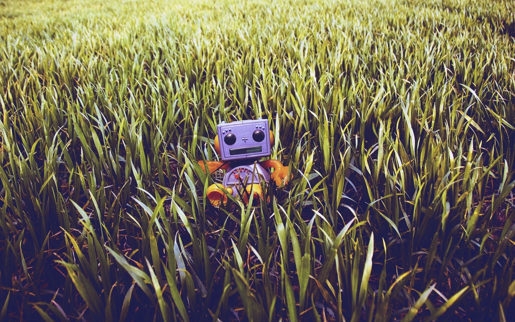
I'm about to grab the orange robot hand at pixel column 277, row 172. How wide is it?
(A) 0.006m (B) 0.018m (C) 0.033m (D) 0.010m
(C)
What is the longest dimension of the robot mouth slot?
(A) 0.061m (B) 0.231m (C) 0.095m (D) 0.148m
(A)
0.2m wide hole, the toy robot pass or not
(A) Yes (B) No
(A)
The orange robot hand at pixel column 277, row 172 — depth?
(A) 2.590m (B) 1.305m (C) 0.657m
(C)
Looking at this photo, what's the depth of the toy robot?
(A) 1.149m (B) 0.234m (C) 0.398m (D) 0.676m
(D)
